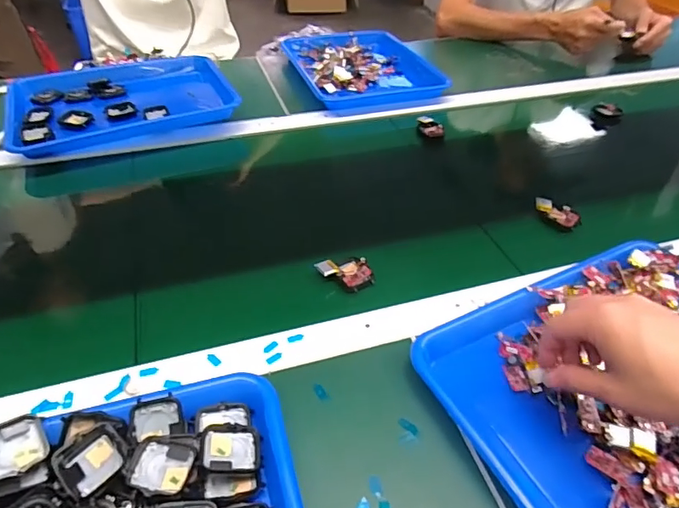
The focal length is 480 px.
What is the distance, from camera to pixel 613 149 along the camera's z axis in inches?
50.42

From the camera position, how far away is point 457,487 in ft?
1.182

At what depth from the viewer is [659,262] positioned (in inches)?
19.73

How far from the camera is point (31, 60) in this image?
1152mm

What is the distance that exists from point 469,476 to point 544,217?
35.1 cm

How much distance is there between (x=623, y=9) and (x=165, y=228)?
4.640 feet

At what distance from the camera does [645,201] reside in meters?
1.254

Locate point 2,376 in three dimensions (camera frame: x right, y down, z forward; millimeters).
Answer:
(-848, 309, 1200)

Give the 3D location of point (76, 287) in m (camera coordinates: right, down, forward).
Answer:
(-0.770, 0.098, 1.397)

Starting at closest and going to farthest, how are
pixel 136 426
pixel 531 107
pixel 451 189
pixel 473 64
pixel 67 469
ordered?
pixel 67 469, pixel 136 426, pixel 473 64, pixel 531 107, pixel 451 189

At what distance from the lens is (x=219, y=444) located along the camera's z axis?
355 mm

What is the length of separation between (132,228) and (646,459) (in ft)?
4.790

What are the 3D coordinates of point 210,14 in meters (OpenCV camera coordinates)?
(-0.290, -0.540, 1.074)

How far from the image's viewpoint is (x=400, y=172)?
4.392 ft

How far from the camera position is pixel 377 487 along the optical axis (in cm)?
35.9

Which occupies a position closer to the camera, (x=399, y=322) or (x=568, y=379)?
(x=568, y=379)

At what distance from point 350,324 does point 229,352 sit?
11.7 centimetres

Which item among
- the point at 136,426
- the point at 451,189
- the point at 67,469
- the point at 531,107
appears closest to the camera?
the point at 67,469

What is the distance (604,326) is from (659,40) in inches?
35.52

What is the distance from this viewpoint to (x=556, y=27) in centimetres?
96.1

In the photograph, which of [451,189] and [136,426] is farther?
[451,189]

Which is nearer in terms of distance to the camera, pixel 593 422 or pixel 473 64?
pixel 593 422

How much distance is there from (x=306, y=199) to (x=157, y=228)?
48.5 cm
